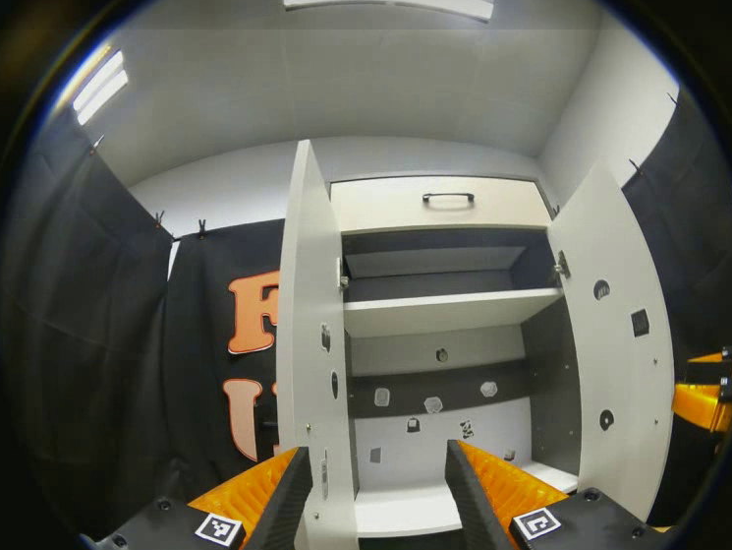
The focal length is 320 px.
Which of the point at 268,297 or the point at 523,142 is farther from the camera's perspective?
the point at 523,142

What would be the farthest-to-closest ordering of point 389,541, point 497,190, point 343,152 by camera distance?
point 343,152 → point 497,190 → point 389,541

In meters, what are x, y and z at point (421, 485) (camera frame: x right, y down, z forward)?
(0.118, 0.507, 0.522)

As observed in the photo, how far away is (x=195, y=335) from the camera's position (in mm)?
1067

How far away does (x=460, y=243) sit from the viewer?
58.7 centimetres

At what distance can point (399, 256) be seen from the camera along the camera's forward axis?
62.6 cm

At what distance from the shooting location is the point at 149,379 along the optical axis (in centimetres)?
94.3

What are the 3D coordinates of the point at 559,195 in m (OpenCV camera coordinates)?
(1.589, -0.803, 2.178)

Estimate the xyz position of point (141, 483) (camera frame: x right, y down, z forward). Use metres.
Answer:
(-0.801, 0.781, 0.628)

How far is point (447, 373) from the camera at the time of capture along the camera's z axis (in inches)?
24.53

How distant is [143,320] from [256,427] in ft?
2.285

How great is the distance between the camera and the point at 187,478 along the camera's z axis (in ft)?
2.659

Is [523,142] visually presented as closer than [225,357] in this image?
No

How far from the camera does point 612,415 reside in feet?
0.973

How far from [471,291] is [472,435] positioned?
0.371 meters

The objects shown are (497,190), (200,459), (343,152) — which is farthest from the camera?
(343,152)

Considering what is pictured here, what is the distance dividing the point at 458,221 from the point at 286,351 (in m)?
0.425

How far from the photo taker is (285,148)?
82.51 inches

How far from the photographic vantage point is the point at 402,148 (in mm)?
2294

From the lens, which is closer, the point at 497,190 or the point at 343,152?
the point at 497,190

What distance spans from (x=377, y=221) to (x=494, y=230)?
21.7cm

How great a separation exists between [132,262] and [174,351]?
478mm

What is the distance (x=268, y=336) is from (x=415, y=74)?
6.868 ft
